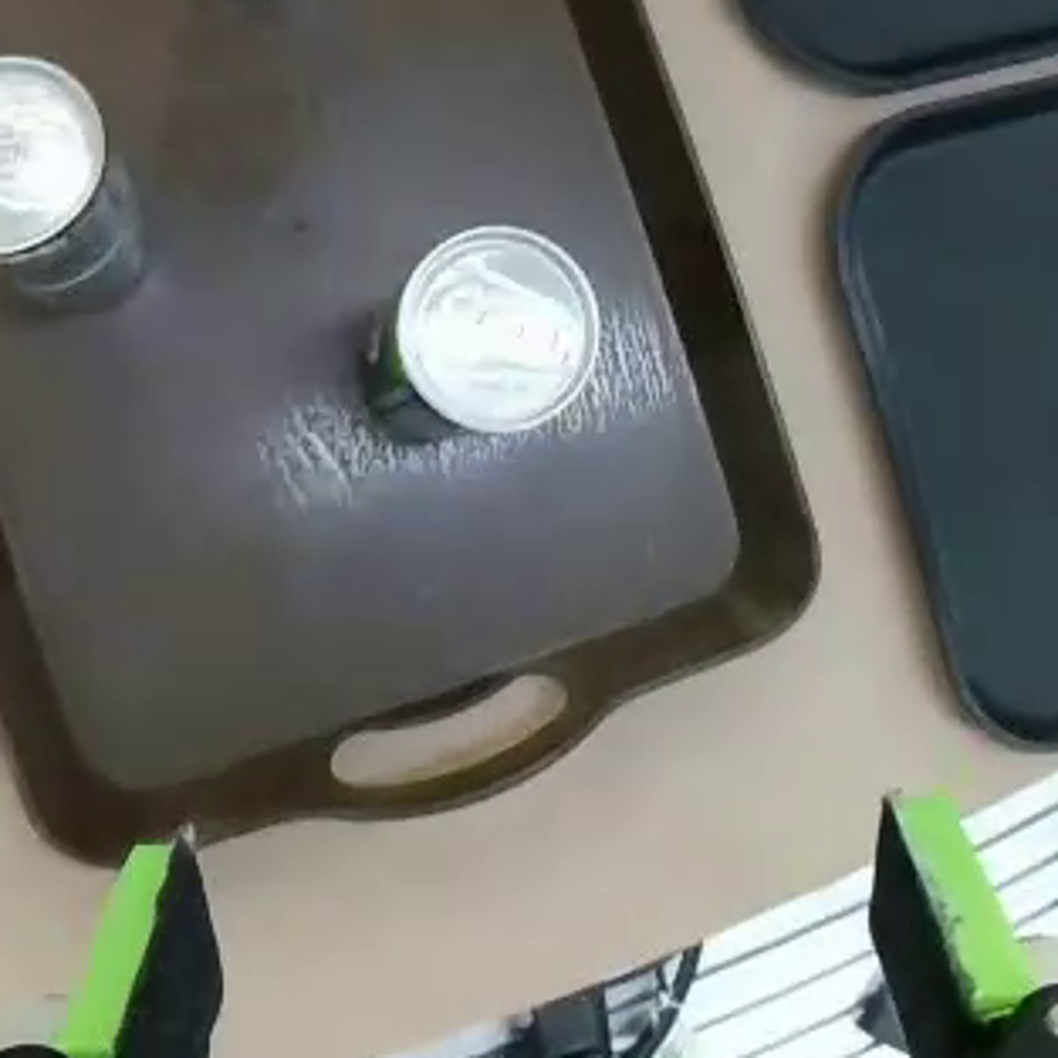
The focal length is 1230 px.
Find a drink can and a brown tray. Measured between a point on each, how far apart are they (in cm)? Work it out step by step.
Drink can: pixel (488, 343), depth ≈ 30.6 cm
Brown tray: pixel (218, 579), depth ≈ 41.3 cm
Offset across the image ≈ 11.2 cm
Depth offset = 41.3 - 30.6 = 10.7 cm
Total distance = √(offset across the image² + depth offset²) = √(11.2² + 10.7²) = 15.5 cm
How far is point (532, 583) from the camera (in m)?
0.429
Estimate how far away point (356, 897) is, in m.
0.422
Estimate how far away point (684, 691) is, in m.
0.438
